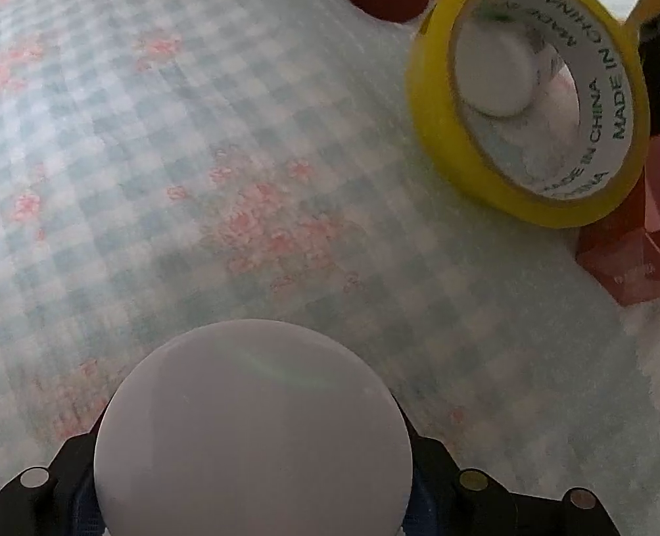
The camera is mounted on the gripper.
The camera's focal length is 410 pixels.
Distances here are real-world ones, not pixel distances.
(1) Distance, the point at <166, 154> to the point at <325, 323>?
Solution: 8.2 cm
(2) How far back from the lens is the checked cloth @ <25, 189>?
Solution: 12.3 cm
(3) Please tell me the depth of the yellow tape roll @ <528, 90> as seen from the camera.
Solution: 16.4 cm
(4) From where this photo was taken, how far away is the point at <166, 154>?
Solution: 13.5 cm
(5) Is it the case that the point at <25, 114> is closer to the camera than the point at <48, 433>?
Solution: No
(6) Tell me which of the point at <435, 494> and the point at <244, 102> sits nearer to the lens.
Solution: The point at <435, 494>
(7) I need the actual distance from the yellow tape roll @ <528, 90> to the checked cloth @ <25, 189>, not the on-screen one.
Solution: 22.2 cm
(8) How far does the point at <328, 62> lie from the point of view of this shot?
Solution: 15.9 cm
